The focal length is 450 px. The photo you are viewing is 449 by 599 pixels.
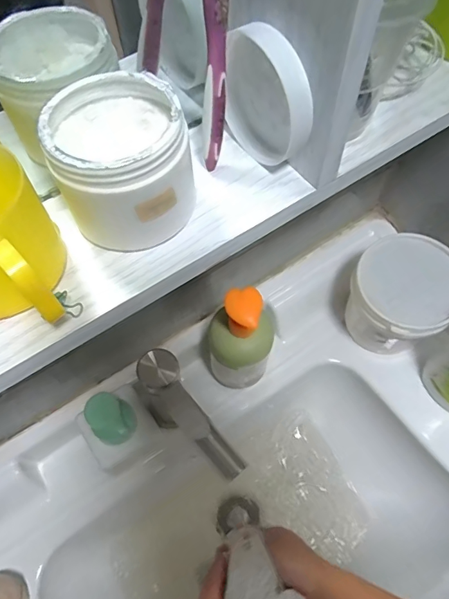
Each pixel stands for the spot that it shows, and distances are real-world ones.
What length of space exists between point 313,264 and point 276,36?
1.322 feet

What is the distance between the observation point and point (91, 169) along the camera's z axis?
215 mm

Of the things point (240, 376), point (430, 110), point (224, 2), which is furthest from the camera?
point (240, 376)

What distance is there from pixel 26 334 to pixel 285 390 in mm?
482

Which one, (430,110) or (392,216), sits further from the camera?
(392,216)

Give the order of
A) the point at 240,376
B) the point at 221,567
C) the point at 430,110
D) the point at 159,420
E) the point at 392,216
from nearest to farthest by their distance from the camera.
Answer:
the point at 430,110 < the point at 221,567 < the point at 159,420 < the point at 240,376 < the point at 392,216

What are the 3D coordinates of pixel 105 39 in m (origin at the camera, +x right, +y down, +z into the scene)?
(-0.071, -0.154, 0.267)

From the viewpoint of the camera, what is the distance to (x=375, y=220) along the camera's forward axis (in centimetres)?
64.6

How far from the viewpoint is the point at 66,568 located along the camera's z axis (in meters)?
0.525

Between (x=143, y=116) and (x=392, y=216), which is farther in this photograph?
(x=392, y=216)

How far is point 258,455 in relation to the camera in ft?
2.175

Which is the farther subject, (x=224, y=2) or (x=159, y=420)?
(x=159, y=420)

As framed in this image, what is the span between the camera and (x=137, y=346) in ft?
1.786

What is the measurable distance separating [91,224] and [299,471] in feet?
1.718

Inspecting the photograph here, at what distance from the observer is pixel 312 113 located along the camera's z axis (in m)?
0.257

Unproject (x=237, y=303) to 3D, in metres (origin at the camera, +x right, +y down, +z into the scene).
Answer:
(0.013, 0.004, 0.441)

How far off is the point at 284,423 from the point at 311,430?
0.132ft

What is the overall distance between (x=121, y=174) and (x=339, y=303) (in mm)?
474

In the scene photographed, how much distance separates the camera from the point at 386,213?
2.134 ft

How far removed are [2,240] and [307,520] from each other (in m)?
0.588

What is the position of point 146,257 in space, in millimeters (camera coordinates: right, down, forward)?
(-48, -26, 273)

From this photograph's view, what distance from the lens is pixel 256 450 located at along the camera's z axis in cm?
66.5

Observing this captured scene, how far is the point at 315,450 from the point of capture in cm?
65.5
